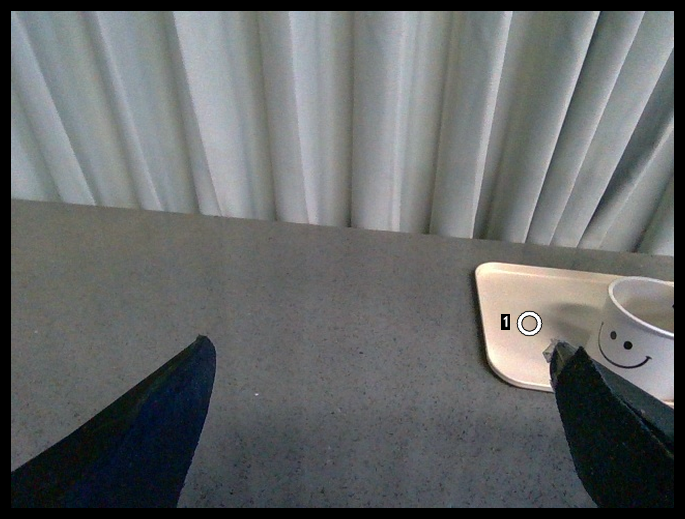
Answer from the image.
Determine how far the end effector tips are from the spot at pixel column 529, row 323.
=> 0.448 m
